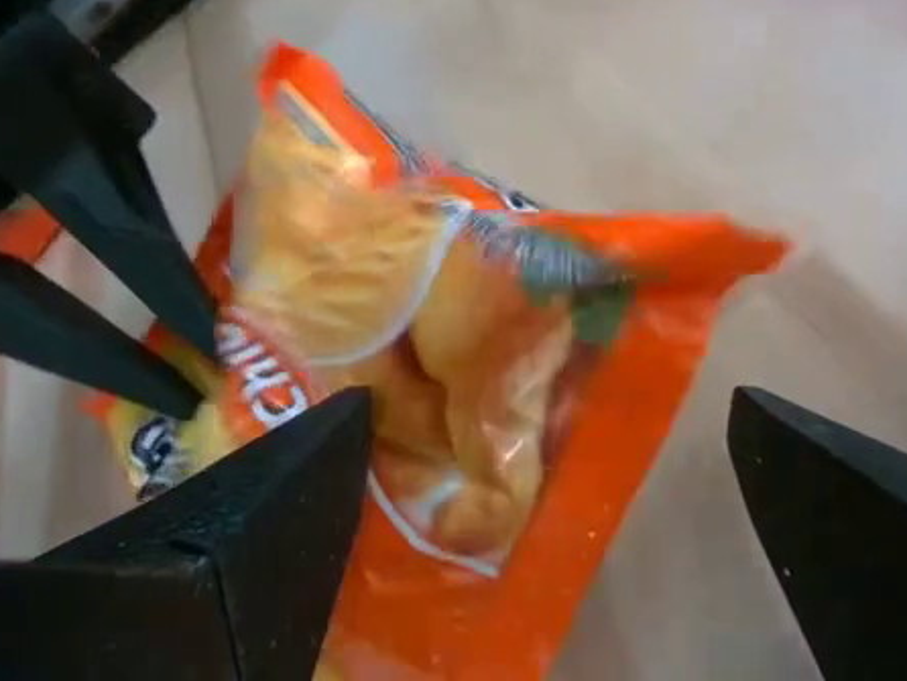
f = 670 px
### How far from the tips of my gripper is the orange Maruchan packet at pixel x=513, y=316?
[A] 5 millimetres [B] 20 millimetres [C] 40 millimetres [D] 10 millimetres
B

